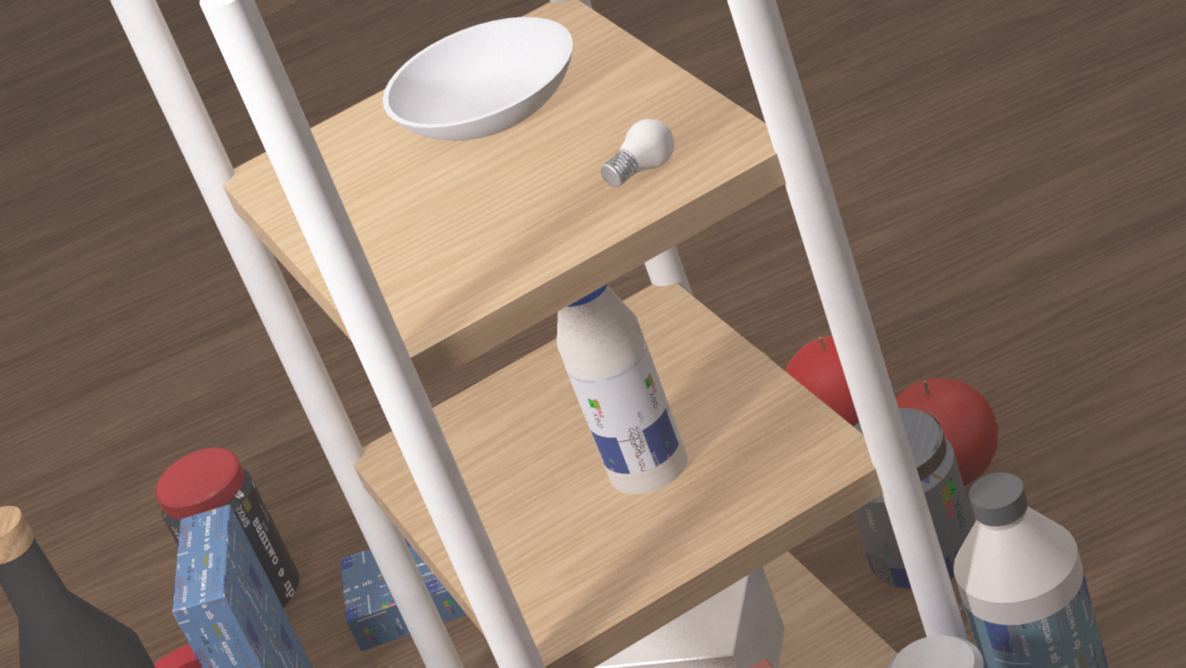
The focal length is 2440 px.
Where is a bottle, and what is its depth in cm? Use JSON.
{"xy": [620, 392], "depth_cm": 130.8}
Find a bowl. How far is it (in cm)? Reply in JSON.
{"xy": [480, 79], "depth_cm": 133.9}
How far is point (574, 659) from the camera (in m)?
1.263
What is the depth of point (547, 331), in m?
1.917
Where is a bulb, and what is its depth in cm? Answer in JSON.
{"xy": [640, 152], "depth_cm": 119.9}
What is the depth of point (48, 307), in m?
2.198
